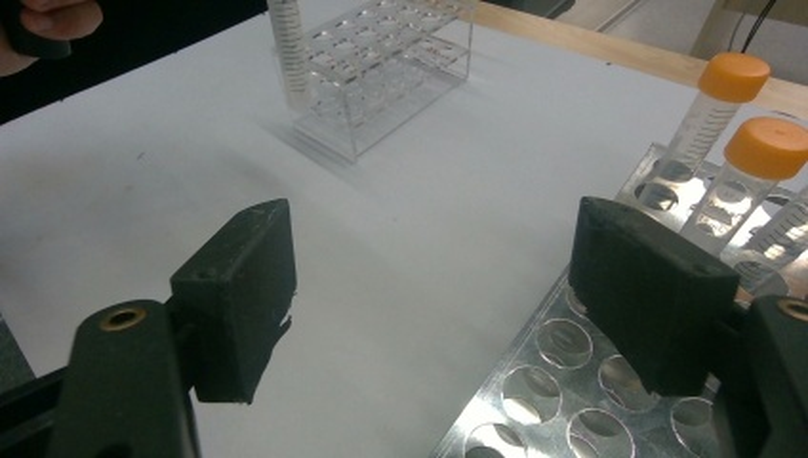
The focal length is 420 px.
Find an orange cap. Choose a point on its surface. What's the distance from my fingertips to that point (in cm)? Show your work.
Where the fingertips would meet: at (436, 253), depth ≈ 11.2 cm
Orange cap: at (736, 73), depth ≈ 15.7 cm
Ahead = object depth - fingertip depth = 15.7 - 11.2 = 4.5 cm
Right of the fingertips ≈ 11.8 cm
Down from the fingertips ≈ -6.6 cm
Distance = √(ahead² + right² + down²) = √(4.5² + 11.8² + (-6.6)²) = 14.2 cm
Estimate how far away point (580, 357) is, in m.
0.144
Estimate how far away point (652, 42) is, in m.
1.833
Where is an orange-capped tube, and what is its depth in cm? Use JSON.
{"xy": [767, 147], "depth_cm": 12.7}
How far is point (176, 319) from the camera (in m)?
0.071
